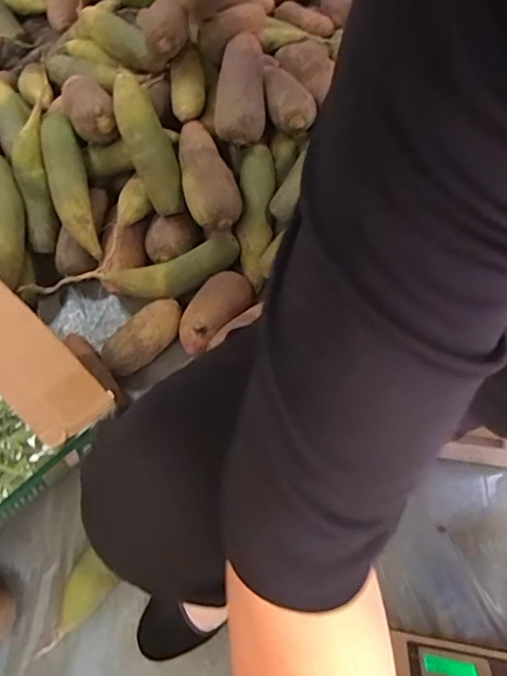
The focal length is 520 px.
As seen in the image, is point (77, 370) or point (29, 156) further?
point (29, 156)

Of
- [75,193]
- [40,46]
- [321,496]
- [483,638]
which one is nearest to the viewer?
[321,496]

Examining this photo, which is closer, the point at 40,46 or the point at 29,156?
the point at 29,156

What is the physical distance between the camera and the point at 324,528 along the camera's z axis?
0.588 ft

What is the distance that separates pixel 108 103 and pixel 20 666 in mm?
757

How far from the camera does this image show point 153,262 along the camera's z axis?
80.4cm

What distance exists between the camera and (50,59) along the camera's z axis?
2.950 ft

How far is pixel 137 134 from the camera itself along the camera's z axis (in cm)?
73.1

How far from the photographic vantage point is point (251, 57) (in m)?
0.769

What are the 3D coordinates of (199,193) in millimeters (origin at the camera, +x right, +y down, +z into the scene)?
(-75, -201, 719)

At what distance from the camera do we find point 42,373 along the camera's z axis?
0.616 m

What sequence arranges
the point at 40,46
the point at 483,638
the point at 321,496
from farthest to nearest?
the point at 40,46 > the point at 483,638 > the point at 321,496

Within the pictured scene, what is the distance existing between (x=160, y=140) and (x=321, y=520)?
674 millimetres

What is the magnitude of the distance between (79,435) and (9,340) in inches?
5.67

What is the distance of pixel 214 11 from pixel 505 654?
37.85 inches

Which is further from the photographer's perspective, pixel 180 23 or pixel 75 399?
pixel 180 23

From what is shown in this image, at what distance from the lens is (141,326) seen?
756mm

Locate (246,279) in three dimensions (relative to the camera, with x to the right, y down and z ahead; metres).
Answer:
(-0.011, -0.087, 0.773)

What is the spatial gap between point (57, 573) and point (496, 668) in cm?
54.9

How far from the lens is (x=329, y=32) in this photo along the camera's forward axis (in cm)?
98.8

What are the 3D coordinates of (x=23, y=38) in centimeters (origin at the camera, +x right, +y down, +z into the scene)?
(-46.7, -60.8, 104.5)

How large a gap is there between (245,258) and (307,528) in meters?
0.654

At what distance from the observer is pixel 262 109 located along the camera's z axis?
2.512 feet
